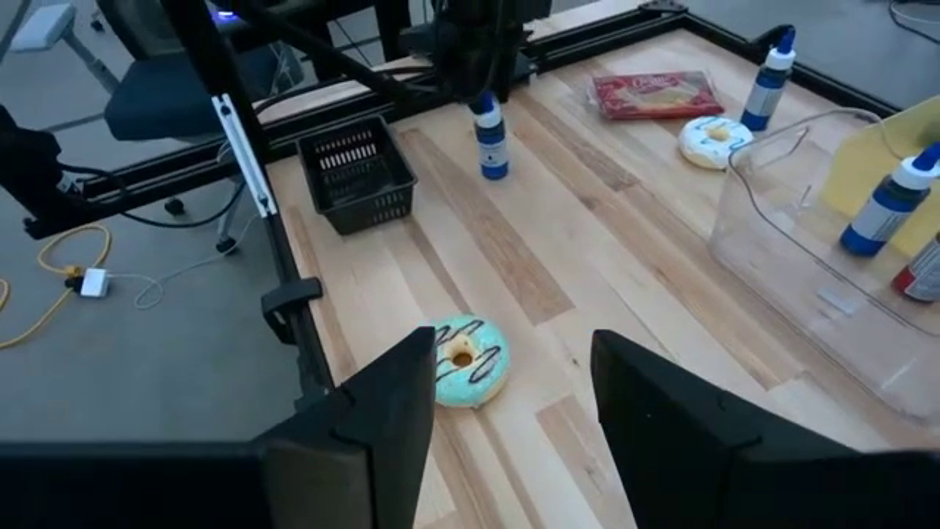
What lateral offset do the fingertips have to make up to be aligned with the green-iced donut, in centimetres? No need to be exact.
left 1 cm

